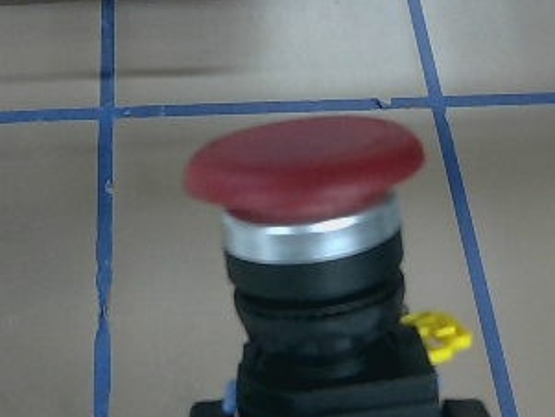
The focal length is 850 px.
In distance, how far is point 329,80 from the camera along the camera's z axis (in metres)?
0.627

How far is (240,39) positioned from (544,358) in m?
0.309

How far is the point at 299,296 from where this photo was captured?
0.132 m

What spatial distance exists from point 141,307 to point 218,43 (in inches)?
8.40

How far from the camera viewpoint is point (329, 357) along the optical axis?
137 mm

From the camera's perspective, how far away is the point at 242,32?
2.105 feet

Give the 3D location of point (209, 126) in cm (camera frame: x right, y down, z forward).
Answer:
(-4.8, -5.8, 60.0)

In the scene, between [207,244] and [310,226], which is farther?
[207,244]

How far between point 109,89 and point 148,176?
0.255 feet

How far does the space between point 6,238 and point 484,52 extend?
0.373 m

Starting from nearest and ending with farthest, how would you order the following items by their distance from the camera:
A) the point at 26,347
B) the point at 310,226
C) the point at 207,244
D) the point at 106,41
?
the point at 310,226
the point at 26,347
the point at 207,244
the point at 106,41

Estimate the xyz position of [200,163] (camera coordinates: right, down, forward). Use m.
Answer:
(-0.012, -0.007, 0.133)

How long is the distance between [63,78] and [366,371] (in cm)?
51.4

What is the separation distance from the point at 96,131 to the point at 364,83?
0.646ft

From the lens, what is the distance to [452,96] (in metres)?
0.628

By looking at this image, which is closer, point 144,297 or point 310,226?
point 310,226

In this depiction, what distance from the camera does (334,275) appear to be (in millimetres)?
131

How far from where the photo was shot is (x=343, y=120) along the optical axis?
0.472ft

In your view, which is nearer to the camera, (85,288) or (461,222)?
(85,288)

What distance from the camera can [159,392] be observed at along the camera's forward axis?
0.513 metres

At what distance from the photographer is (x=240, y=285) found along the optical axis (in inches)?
5.45

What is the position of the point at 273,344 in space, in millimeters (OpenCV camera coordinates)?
(-1, 22, 138)

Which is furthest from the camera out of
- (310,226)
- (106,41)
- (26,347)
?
(106,41)
